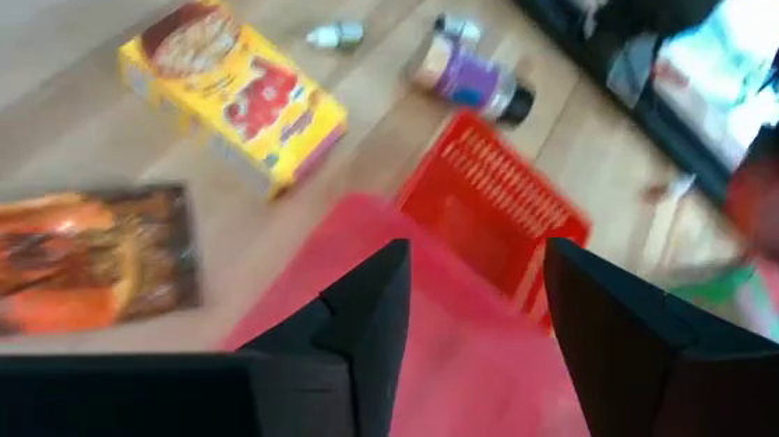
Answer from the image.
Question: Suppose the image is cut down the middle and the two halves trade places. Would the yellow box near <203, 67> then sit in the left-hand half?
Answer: No

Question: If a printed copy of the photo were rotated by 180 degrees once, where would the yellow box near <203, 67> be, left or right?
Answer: Right

